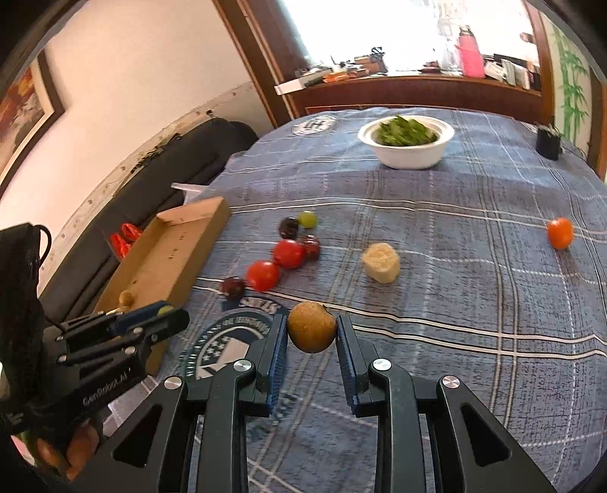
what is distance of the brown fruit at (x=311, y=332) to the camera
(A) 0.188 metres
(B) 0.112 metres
B
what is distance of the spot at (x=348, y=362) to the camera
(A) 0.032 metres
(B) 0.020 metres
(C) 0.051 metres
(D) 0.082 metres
D
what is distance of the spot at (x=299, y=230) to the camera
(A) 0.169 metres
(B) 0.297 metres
B
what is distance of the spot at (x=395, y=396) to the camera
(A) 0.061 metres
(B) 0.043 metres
A
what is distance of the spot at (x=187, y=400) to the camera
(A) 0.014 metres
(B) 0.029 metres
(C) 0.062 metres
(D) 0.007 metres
C
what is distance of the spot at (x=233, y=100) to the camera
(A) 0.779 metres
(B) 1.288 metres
B
